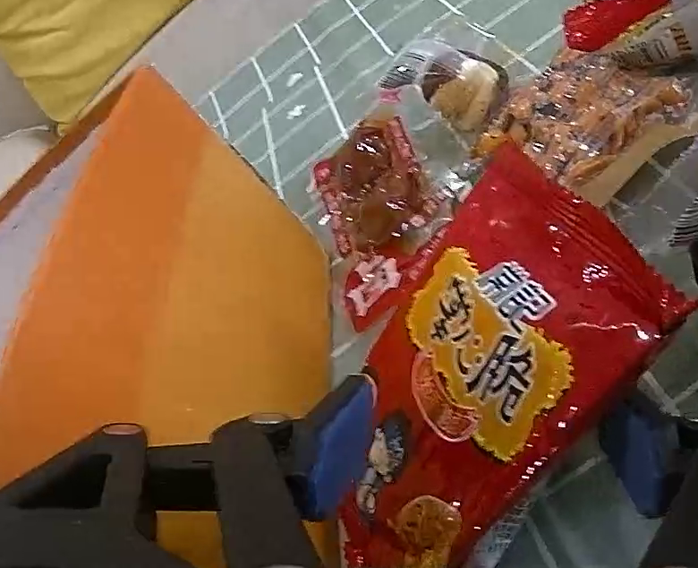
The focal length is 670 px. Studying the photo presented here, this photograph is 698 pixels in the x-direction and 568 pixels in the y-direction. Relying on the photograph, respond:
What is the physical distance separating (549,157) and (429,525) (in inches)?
5.09

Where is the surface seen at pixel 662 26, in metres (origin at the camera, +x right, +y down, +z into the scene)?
(0.103, -0.086, 0.194)

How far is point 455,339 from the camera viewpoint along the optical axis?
0.158 meters

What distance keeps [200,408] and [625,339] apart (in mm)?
114

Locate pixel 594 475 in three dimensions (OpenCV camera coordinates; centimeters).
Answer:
(6.1, 5.0, 15.8)

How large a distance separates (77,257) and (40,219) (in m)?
0.142

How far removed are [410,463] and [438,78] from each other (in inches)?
6.78

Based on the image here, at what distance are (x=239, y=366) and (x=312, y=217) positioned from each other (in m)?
0.140

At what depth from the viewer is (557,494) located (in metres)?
0.161

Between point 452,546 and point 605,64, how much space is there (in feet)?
0.547

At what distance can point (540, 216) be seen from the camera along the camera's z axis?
14.6 centimetres

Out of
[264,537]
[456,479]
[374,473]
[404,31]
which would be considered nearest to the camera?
[264,537]

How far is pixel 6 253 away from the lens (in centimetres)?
29.8

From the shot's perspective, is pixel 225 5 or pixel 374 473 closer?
pixel 374 473

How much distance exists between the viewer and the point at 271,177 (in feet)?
1.282

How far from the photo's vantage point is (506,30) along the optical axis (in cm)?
32.6

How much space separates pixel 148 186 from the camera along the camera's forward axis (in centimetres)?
20.3

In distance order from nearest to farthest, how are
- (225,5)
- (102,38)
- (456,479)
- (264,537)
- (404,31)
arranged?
(264,537) → (456,479) → (404,31) → (225,5) → (102,38)

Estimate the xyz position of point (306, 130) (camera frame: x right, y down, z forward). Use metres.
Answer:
(-0.027, -0.093, 0.402)

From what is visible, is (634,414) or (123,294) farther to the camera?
(123,294)

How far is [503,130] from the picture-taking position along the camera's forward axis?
240 mm

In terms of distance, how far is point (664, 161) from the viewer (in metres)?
0.186

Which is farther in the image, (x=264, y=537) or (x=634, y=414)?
(x=634, y=414)
